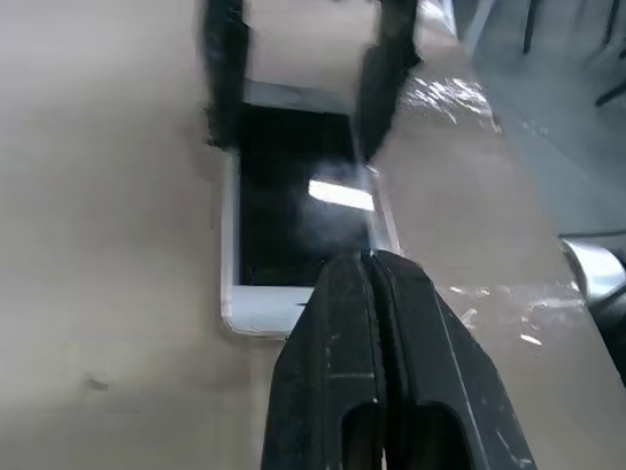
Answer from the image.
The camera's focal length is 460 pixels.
I want the one farther from the camera, the point at column 399, row 459 or the point at column 364, row 232.
the point at column 364, row 232
Distance between the point at column 399, row 459 and the point at column 446, row 144 please
7.5in
is the point at column 473, row 122 further away than 4.4in from cam
Write 1 for yes and 0 for no.
1
From this vantage point, how far off is the point at column 260, row 123?
7.9in
The point at column 446, row 144 is how far from the camera?
9.0in
What's the 3D distance the point at column 260, row 123 to the point at column 473, row 122?
4.6in
